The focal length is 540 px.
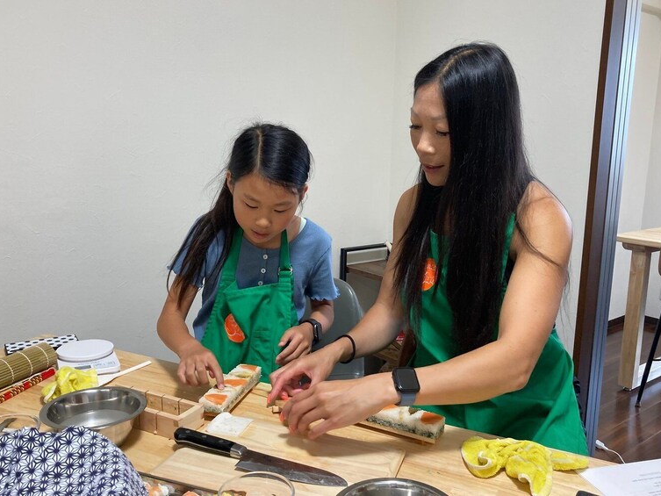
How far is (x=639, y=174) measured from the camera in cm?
477

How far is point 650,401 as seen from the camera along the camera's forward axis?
11.1 ft

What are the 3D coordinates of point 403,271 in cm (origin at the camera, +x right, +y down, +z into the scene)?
(19, 6, 139)

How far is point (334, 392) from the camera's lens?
1.01 meters

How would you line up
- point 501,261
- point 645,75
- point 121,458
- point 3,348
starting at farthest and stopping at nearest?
1. point 645,75
2. point 3,348
3. point 501,261
4. point 121,458

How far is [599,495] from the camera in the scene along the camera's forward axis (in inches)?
34.9

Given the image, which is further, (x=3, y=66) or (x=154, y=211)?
(x=154, y=211)

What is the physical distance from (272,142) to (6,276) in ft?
3.89

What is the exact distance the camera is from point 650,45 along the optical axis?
176 inches

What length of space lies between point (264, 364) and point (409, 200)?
1.99 feet

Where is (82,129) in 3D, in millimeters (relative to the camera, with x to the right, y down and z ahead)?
(-923, -440, 2025)

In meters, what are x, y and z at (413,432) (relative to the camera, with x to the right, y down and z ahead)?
(0.16, 0.36, 1.05)

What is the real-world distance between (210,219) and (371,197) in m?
1.72

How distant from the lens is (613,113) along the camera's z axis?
224cm

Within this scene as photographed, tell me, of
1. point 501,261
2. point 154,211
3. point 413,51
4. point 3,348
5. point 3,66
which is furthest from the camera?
point 413,51

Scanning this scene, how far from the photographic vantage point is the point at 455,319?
50.5 inches

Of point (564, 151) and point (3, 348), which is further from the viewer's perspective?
point (564, 151)

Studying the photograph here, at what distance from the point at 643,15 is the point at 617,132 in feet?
9.11

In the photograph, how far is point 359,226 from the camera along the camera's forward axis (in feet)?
10.3

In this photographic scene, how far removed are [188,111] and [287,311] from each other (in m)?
1.18

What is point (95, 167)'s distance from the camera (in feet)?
6.83

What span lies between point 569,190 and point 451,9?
3.74 ft

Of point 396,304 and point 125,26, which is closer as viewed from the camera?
point 396,304
